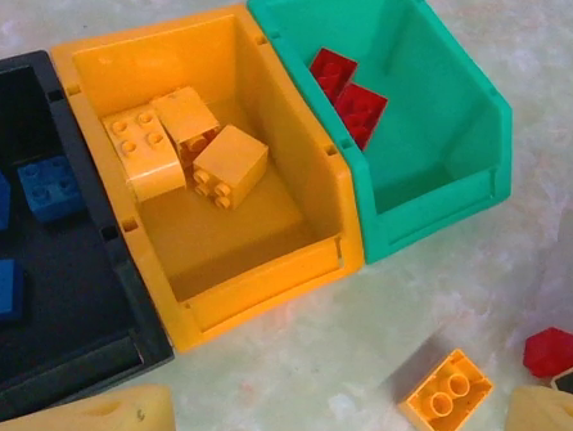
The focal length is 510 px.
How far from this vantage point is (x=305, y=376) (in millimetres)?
305

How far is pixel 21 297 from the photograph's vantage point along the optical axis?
0.990ft

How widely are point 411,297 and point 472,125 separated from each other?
0.125m

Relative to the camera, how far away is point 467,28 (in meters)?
0.454

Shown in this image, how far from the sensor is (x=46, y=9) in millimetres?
412

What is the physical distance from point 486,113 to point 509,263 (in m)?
0.109

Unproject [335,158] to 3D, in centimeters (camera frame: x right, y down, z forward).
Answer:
(2.8, -3.1, 28.1)

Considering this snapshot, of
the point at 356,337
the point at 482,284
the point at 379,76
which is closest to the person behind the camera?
the point at 356,337

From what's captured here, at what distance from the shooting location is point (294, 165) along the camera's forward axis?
327 mm

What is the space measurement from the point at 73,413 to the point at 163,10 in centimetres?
40.3

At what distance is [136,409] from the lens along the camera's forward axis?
0.267ft

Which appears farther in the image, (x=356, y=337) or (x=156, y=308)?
(x=356, y=337)

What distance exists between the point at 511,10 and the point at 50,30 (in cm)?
40.9

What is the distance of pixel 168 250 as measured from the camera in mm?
328

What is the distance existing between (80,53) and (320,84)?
6.38 inches

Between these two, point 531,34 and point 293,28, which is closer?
point 293,28

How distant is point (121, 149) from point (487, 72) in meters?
0.313

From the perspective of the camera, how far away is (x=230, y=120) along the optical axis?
378 mm

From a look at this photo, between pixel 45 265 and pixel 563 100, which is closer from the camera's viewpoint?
pixel 45 265

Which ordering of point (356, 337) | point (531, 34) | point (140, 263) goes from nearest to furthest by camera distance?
point (140, 263) → point (356, 337) → point (531, 34)

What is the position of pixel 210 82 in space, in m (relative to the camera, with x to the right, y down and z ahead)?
(-0.053, -0.093, 0.364)

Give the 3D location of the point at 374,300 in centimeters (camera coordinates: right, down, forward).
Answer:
(5.9, 5.6, 33.0)

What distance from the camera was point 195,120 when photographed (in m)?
0.338
